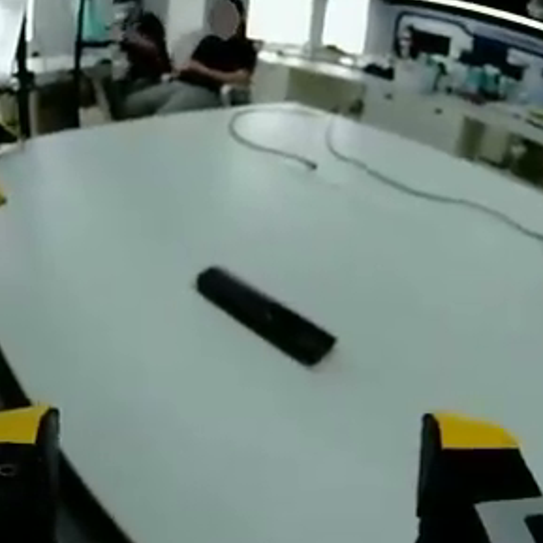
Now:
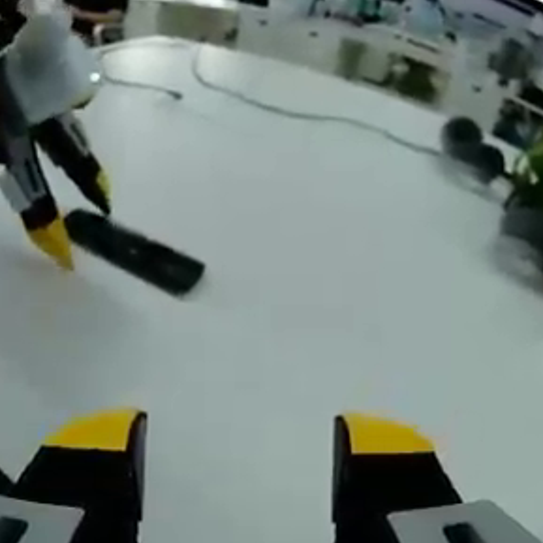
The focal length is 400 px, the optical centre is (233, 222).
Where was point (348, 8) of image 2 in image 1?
[469, 84]
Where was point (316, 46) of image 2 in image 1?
[440, 123]
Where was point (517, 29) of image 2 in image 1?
out of view
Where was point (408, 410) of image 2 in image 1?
hidden
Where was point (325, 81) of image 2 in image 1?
[449, 161]
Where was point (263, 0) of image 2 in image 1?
[389, 73]
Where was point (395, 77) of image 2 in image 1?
[514, 159]
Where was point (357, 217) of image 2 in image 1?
[480, 304]
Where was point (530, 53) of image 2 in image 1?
out of view
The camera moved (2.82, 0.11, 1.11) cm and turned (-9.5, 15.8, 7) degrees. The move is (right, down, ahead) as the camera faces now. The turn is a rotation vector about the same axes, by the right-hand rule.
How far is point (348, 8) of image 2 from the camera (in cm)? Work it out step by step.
In image 1: (469, 84)
Lens distortion: too large to triangulate
Depth ≈ 463.0 cm
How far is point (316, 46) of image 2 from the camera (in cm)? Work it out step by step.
In image 1: (440, 123)
Lens distortion: too large to triangulate
Depth ≈ 249.2 cm
